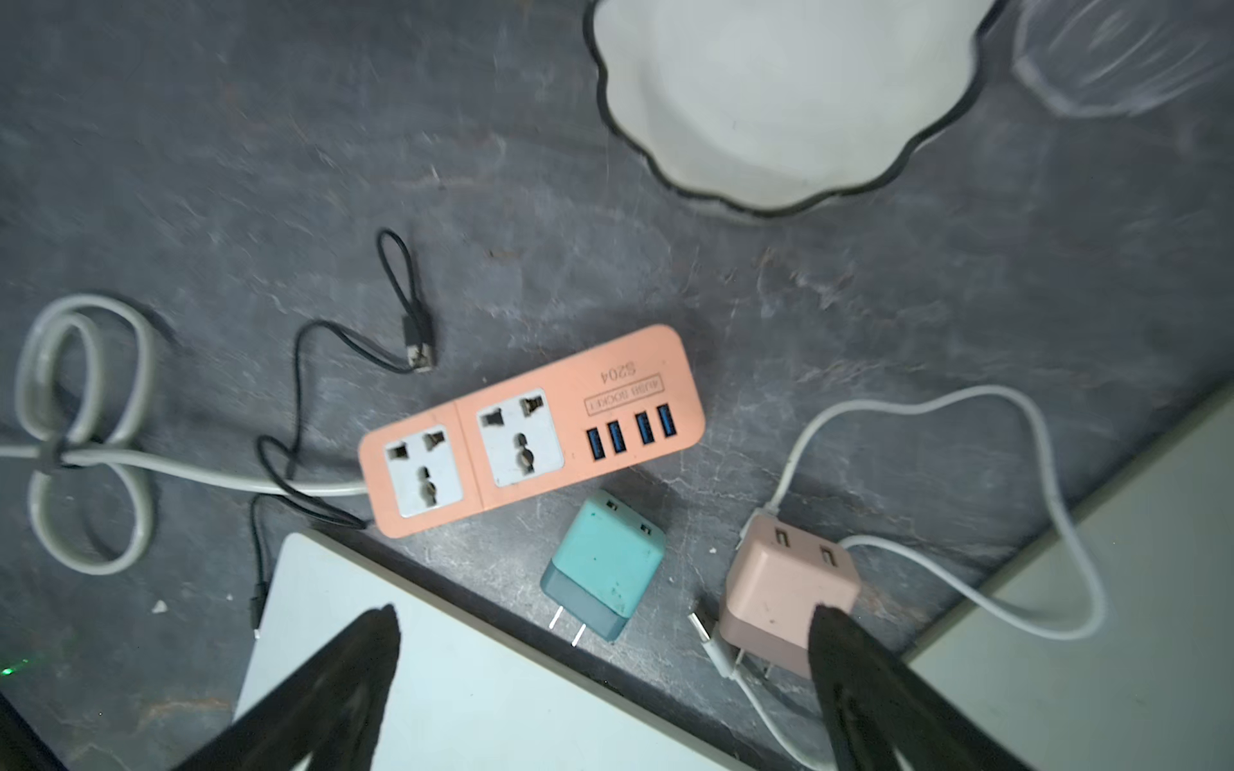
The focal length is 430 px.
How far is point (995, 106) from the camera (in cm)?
17.8
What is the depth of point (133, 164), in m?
0.275
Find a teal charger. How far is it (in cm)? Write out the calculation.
Pixel: (605, 561)
Endpoints: (562, 540), (646, 590)
Span in pixels = √((646 - 562)² + (590 - 540)²) = 98 px
True span ≈ 4.1 cm
Distance from the camera = focal length · true span / span in pixels = 430 · 4.1 / 98 = 18.0 cm
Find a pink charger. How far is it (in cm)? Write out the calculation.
Pixel: (781, 586)
Endpoints: (759, 656), (815, 536)
Span in pixels = √((815 - 759)² + (656 - 536)²) = 132 px
True span ≈ 5.1 cm
Distance from the camera = focal length · true span / span in pixels = 430 · 5.1 / 132 = 16.6 cm
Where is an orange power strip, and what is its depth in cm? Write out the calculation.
Pixel: (534, 431)
Endpoints: (366, 481), (693, 379)
Span in pixels = √((693 - 366)² + (481 - 379)²) = 343 px
True span ≈ 15.7 cm
Distance from the camera = focal length · true span / span in pixels = 430 · 15.7 / 343 = 19.7 cm
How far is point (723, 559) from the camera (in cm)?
20.2
